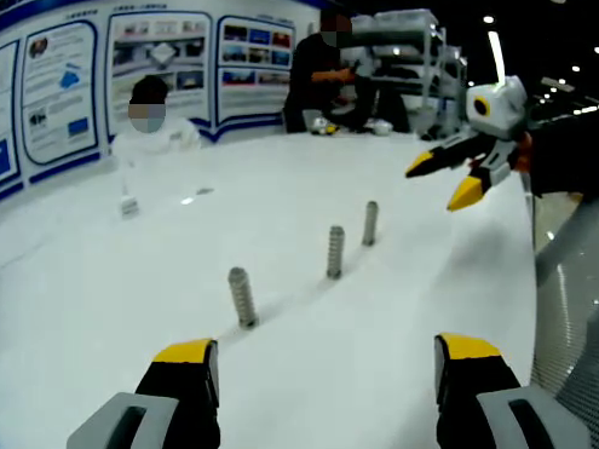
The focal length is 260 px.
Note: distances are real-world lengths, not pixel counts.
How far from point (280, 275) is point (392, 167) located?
0.570 m

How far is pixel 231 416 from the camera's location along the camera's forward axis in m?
0.132

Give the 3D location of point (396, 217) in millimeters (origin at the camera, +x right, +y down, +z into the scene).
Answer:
(160, -12, 404)

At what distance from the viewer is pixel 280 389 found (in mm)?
155

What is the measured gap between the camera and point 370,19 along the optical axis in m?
1.993

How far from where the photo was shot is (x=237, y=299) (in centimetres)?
19.2

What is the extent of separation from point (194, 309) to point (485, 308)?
0.964 feet

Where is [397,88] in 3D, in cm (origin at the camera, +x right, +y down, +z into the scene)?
(95.7, -136.1, 217.3)

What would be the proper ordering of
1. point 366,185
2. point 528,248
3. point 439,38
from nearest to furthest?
point 528,248 < point 366,185 < point 439,38

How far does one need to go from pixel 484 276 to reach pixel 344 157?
632 millimetres

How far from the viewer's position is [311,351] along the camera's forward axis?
0.607 feet

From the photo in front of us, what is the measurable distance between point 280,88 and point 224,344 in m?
2.773

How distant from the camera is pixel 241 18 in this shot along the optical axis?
1817 millimetres

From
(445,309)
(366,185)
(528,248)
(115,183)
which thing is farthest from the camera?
(115,183)

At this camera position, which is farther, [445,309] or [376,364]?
[445,309]

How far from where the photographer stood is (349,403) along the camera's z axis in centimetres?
14.2

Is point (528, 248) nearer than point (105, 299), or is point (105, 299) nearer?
point (105, 299)

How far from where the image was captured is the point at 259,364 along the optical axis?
0.174 metres

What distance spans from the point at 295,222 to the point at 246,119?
228.7cm

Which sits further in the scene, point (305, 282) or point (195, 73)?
point (195, 73)

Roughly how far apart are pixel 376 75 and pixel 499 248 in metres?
2.334

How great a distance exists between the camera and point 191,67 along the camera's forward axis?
5.767 feet

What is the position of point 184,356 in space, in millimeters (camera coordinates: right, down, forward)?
(-48, 54, 88)
